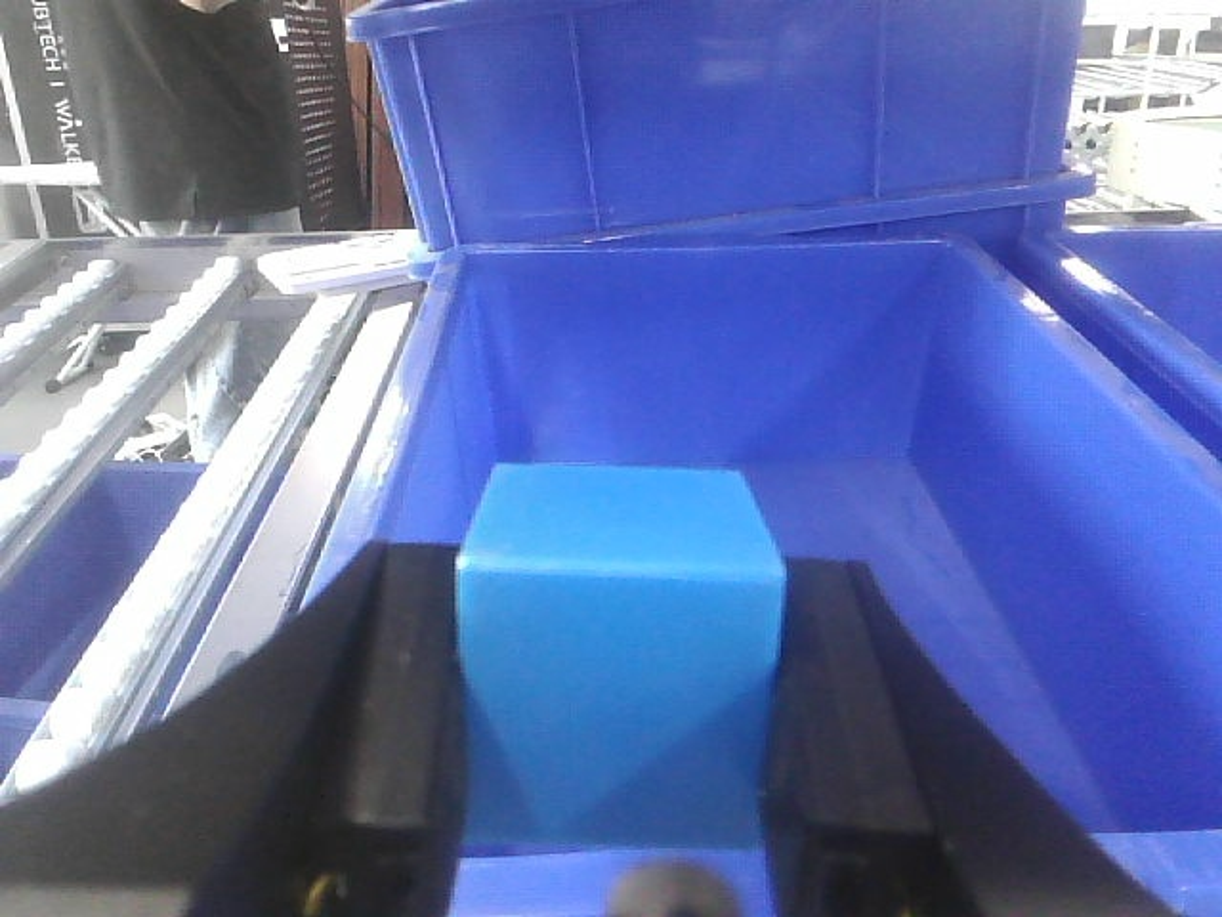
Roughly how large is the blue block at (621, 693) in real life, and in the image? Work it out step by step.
Physical size ≈ 4.4 cm
Edge pixels: (619, 467), (624, 848)
Size in pixels = sqrt((624 - 619)^2 + (848 - 467)^2) = 381 px
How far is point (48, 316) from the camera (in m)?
0.981
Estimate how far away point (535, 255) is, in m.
0.622
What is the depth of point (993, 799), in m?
0.075
